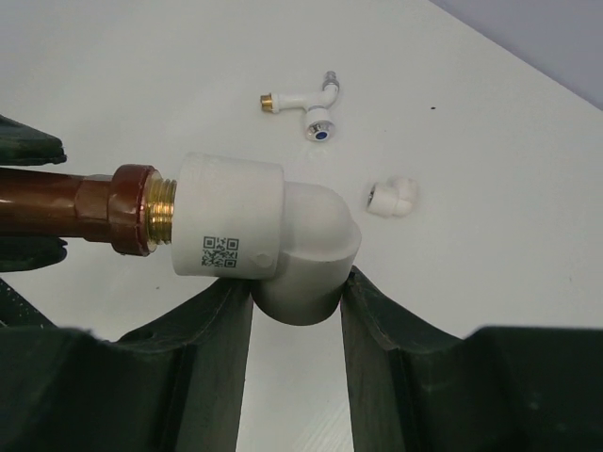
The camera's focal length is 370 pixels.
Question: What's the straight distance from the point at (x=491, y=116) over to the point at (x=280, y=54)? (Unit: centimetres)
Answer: I get 31.9 cm.

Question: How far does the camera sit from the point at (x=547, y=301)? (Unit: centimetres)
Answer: About 45.5 cm from the camera.

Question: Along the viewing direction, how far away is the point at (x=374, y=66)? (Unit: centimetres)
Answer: 53.9 cm.

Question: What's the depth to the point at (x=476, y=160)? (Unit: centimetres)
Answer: 50.7 cm, roughly.

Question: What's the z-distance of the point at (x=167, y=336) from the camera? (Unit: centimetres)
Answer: Close to 7.4 cm.

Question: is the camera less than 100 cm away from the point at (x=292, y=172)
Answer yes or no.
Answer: Yes.

